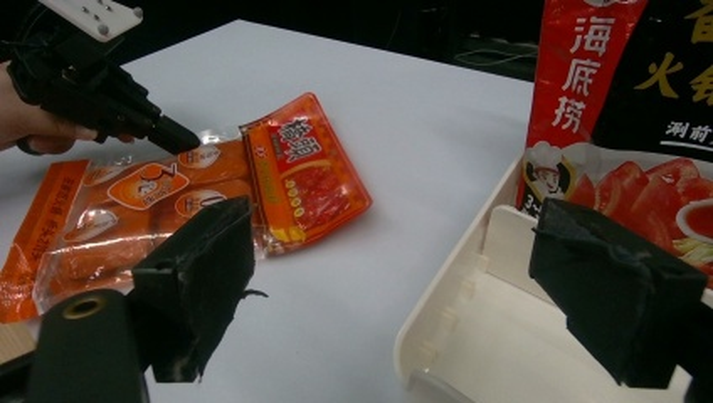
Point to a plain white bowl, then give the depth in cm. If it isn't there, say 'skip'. skip
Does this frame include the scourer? No.
